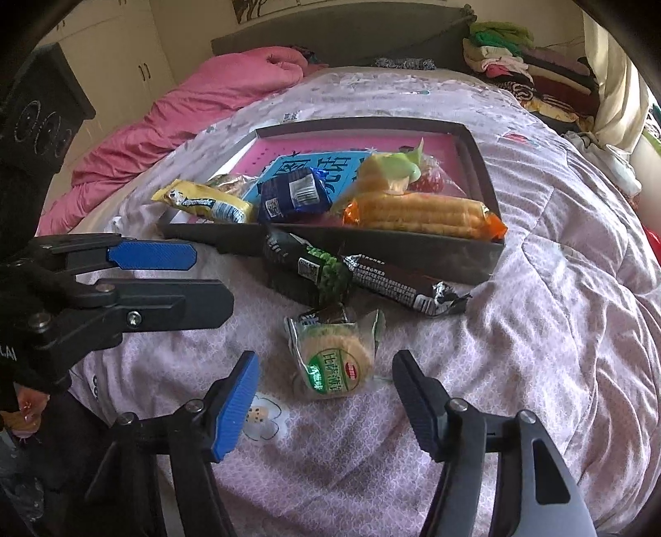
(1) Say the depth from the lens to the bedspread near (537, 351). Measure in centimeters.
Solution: 10.7 centimeters
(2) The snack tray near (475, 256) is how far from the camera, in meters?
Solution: 0.131 meters
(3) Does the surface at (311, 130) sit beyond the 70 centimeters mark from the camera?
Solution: no
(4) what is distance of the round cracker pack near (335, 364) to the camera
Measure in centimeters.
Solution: 11.8 centimeters
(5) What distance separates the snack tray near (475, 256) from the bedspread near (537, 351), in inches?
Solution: 2.8 inches
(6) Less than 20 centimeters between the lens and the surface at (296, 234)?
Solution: yes
